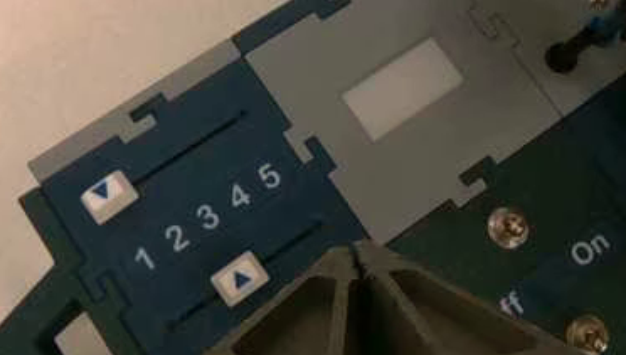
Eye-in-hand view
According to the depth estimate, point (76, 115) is 0.38 m from the camera.
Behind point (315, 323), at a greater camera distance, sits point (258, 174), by 0.20 m.
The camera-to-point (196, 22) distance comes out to 0.40 m.
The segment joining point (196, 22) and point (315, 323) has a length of 0.32 m.
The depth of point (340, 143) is 0.30 m.
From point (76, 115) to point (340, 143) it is 0.16 m.
